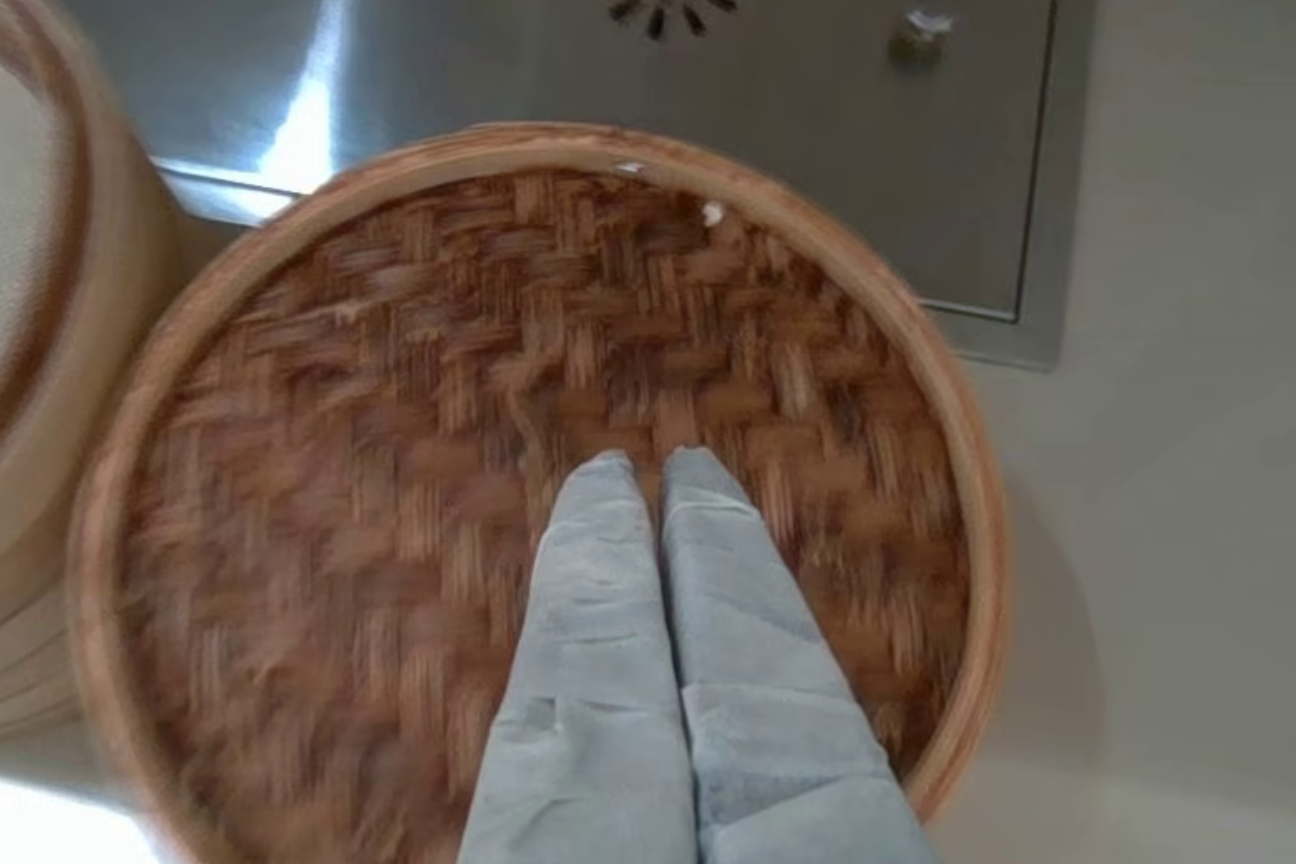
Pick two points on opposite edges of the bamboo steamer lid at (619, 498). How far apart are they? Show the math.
Physical span ≈ 27.8 cm
Edge pixels: (81, 674), (966, 385)
Span in pixels = √((966 − 81)² + (674 − 385)²) = 931 px
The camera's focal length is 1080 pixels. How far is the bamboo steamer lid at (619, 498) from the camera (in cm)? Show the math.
Depth = focal length × physical span / span in pixels = 1080 × 27.8 / 931 = 32.2 cm
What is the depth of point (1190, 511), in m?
0.502
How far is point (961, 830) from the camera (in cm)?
47.4
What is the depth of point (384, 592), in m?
0.322
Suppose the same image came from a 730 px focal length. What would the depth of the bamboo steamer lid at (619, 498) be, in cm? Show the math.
Depth = focal length × physical span / span in pixels = 730 × 27.8 / 931 = 21.8 cm
